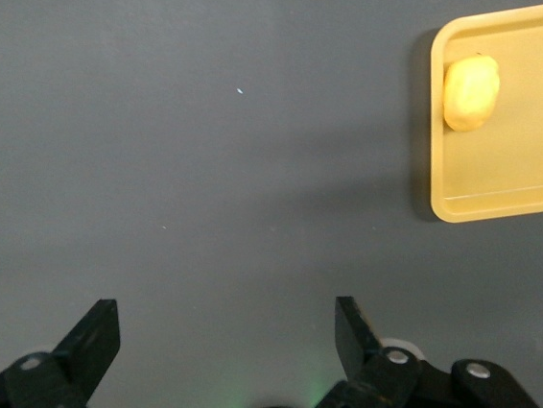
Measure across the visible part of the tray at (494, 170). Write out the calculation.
Physical span ≈ 26.4 cm
Opposite edges: (493, 12), (493, 217)
Span in the image = 217 − 12 = 205 px
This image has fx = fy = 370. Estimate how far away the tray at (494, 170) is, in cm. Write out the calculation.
Depth = focal length × physical span / span in the image = 370 × 26.4 / 205 = 47.6 cm
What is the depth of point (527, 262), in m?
0.561
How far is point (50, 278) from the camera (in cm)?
57.9
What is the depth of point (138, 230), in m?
0.552
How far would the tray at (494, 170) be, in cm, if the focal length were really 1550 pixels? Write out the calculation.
Depth = focal length × physical span / span in the image = 1550 × 26.4 / 205 = 199.6 cm
